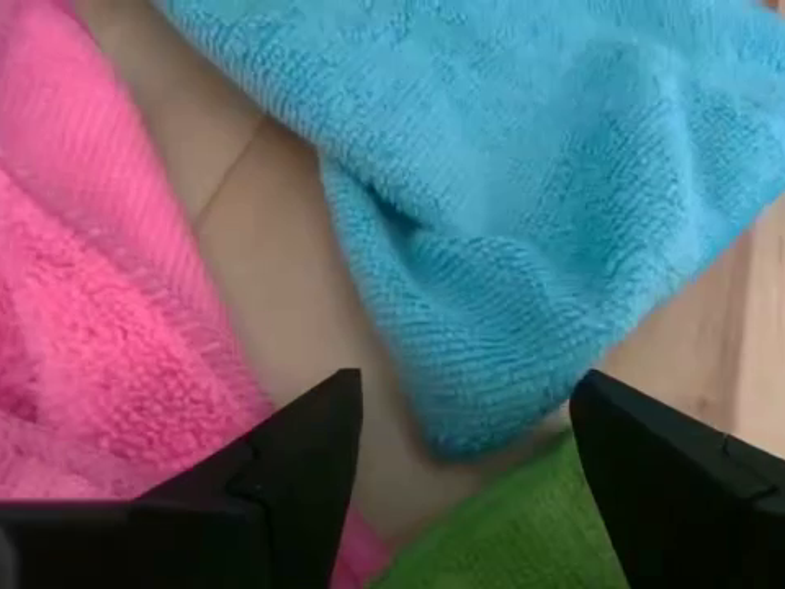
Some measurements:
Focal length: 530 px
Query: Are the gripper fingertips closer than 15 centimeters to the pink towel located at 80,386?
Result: Yes
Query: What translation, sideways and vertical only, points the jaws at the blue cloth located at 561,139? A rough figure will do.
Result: Right 2 centimeters, up 5 centimeters
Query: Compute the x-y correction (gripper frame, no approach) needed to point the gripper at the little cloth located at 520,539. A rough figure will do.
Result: Right 1 centimeter, down 2 centimeters
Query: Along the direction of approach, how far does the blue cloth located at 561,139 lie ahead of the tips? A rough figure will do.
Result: Roughly 4 centimeters
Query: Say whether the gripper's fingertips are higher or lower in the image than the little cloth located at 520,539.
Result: Higher
